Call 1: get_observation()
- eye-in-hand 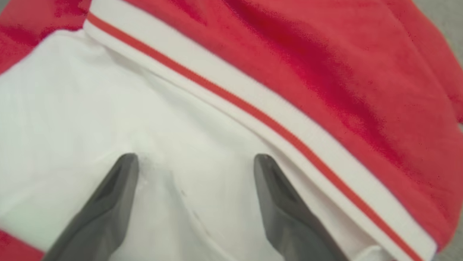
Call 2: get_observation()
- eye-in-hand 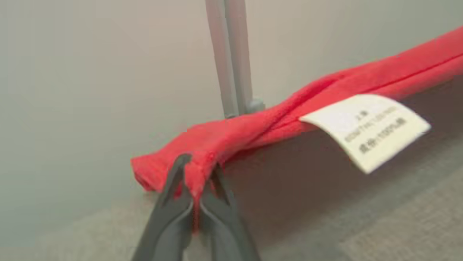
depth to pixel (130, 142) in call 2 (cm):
49.6
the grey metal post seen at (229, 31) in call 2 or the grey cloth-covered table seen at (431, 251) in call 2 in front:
grey cloth-covered table
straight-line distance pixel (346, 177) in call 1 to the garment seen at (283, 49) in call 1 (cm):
5.8
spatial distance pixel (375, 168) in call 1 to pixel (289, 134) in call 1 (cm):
3.3
